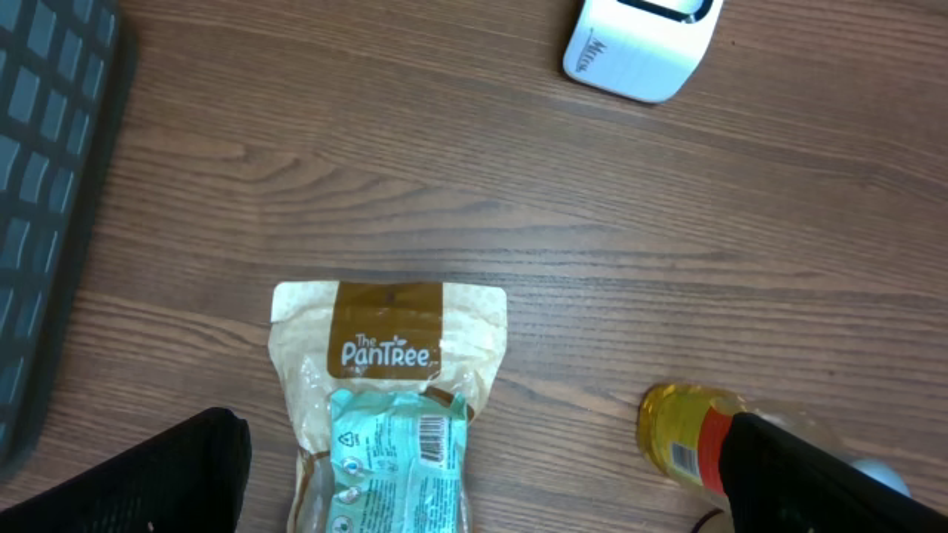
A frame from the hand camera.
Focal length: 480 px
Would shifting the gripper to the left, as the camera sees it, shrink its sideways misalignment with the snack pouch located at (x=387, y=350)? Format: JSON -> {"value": "yes"}
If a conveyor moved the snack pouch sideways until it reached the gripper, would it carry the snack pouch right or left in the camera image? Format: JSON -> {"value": "right"}
